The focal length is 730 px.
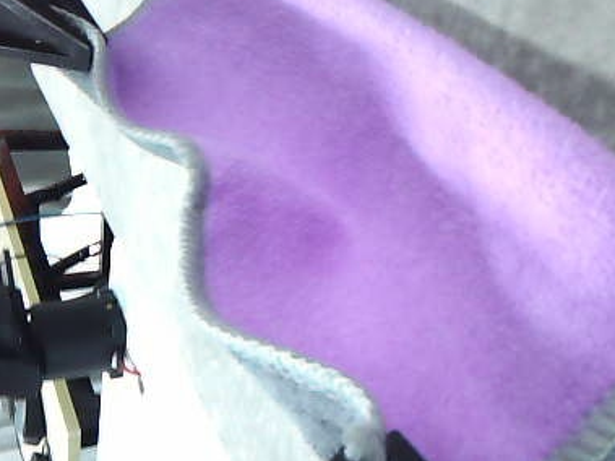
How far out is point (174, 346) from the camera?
46.4cm

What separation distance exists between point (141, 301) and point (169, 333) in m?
0.063

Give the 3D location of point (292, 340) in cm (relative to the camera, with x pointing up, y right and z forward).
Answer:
(-2.8, -0.4, 18.4)

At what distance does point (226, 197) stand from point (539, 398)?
0.348 ft

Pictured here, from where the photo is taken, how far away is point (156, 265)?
48.0cm

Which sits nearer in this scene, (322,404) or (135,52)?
(322,404)

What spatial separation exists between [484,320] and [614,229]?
0.035 metres

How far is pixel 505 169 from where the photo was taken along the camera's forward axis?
0.174 meters

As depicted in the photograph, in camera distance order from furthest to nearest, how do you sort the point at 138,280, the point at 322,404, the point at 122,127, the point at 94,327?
the point at 94,327 → the point at 138,280 → the point at 122,127 → the point at 322,404

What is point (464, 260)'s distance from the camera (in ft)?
0.581

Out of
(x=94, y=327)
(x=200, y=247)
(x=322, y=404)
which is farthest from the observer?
(x=94, y=327)

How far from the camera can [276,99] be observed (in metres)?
0.237

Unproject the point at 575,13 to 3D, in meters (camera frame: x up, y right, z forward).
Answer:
(0.049, 0.061, 0.166)

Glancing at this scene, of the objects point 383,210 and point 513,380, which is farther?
point 383,210

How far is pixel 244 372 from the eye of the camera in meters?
0.361

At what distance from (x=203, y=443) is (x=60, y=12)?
256mm

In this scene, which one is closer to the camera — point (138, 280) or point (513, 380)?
point (513, 380)

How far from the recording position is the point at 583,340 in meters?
0.145

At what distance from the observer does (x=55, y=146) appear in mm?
1539

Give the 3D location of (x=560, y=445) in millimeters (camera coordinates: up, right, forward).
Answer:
(-36, 42, 117)

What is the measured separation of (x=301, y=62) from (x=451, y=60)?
2.29 inches

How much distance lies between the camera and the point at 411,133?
0.203 meters
